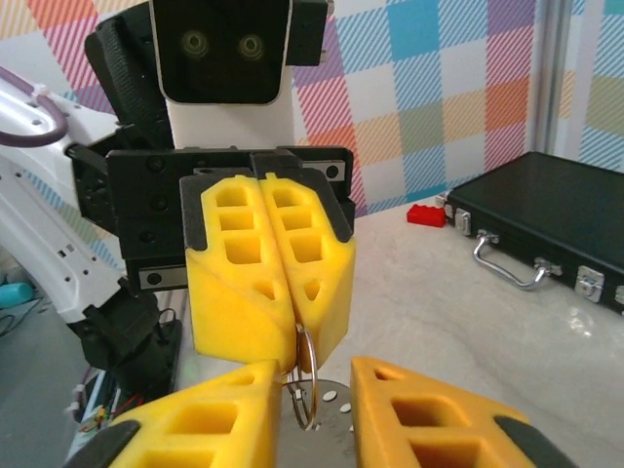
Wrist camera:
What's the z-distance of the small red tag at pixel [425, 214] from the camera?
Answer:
659 mm
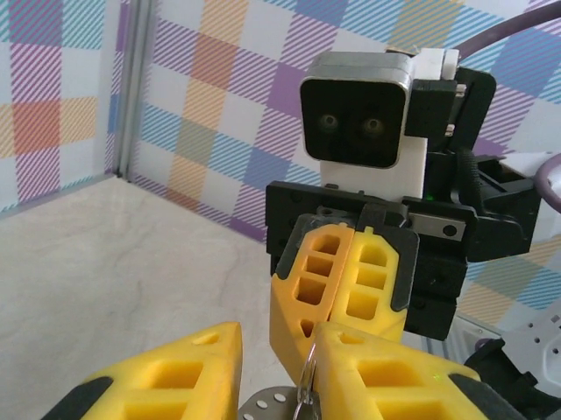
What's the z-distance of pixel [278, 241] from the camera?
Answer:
187 mm
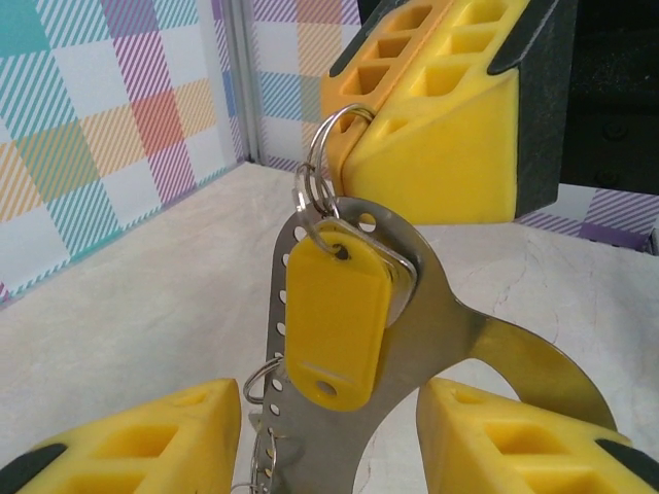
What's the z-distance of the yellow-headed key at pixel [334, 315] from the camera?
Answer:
87 mm
